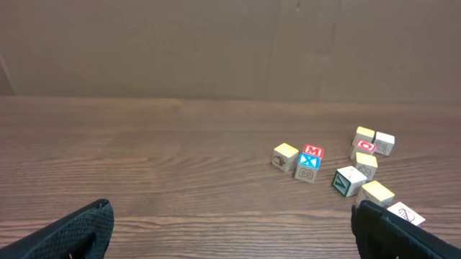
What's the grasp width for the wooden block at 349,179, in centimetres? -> 3.8cm
